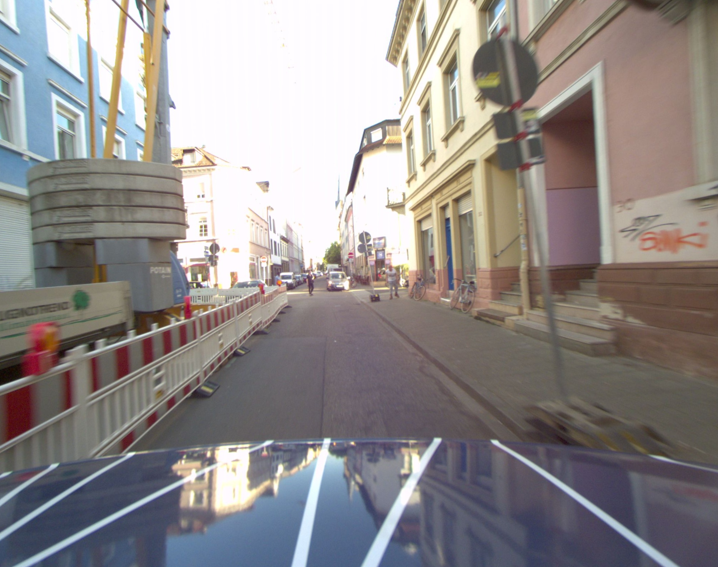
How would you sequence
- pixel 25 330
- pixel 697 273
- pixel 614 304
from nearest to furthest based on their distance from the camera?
1. pixel 25 330
2. pixel 697 273
3. pixel 614 304

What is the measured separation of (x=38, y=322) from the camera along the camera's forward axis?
8.88ft

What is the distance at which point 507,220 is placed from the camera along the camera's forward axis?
27.1 ft

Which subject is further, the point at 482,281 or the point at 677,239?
the point at 482,281

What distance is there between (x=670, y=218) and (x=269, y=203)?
4371 centimetres

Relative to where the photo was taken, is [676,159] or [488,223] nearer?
[676,159]

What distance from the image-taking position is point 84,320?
3.29 m

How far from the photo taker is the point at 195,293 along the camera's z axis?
15.6 metres

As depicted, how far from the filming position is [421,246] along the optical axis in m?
14.7

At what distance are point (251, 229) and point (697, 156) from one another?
33159 mm

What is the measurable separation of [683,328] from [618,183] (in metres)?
1.96

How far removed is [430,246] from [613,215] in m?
10.1

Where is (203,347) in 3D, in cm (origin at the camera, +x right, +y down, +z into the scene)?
(-226, 91, 450)

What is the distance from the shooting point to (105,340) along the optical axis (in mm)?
3553

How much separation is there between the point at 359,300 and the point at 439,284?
753 centimetres

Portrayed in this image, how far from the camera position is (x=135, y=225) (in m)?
5.56

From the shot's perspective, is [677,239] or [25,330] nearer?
[25,330]

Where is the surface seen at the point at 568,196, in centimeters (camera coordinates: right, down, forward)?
(377, -159, 634)

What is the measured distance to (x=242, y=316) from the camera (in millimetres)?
6864

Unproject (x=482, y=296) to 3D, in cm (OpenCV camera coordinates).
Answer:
(307, 31, 868)

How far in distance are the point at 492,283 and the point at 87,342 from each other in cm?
786

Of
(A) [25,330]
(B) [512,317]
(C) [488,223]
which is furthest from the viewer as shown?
(C) [488,223]

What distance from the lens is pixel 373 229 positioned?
31.1m
